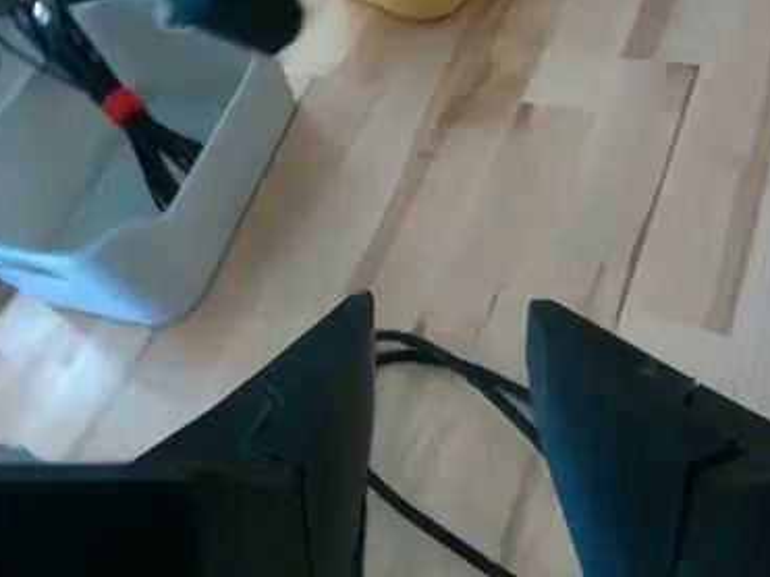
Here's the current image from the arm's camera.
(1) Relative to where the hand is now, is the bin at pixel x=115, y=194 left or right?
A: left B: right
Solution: A
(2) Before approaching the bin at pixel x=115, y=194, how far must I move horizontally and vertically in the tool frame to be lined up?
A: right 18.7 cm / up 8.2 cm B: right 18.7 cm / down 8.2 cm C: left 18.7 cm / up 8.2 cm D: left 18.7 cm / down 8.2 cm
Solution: D
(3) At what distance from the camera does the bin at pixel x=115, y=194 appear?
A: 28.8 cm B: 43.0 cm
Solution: B
